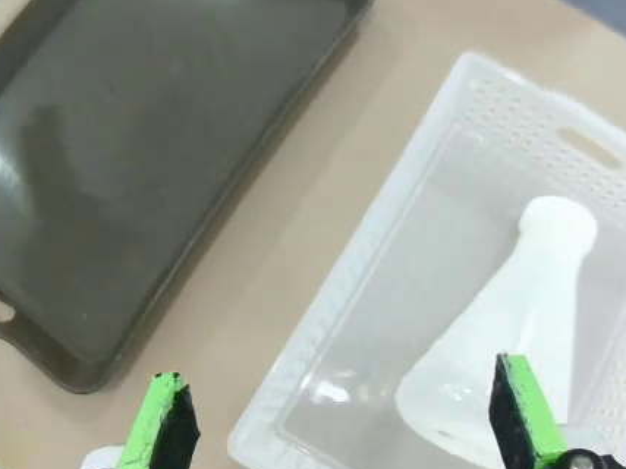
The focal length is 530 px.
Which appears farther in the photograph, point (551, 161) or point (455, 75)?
point (551, 161)

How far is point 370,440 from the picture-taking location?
1.106 feet

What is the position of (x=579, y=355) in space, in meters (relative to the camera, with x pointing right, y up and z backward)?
(0.192, -0.086, -0.342)

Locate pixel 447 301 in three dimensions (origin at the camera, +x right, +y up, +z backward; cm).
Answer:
(9.4, -4.6, -35.8)

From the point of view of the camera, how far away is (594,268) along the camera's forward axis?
35.8 cm

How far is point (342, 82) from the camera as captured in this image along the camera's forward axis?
40.8 cm

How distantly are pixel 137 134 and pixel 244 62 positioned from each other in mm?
103

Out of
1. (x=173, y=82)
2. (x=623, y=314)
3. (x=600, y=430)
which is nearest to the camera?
(x=600, y=430)

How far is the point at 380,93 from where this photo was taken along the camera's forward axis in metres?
0.404

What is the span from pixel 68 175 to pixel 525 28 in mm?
404

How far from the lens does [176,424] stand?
0.118m

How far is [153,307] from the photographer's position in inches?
13.47

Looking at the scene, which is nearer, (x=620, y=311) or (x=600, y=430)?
(x=600, y=430)

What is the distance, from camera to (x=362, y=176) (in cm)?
38.6

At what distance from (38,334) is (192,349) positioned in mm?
122

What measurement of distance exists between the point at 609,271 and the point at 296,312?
236mm

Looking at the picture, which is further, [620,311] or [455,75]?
[620,311]

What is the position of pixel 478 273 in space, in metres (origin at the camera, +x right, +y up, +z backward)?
(0.117, -0.027, -0.362)

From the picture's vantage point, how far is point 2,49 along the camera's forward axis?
1.336 ft

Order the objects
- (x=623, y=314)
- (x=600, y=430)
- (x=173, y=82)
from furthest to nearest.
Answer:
(x=173, y=82) > (x=623, y=314) > (x=600, y=430)

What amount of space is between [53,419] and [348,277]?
0.247 metres

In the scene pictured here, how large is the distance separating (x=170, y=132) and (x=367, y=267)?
0.183 meters

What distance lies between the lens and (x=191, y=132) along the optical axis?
397 mm
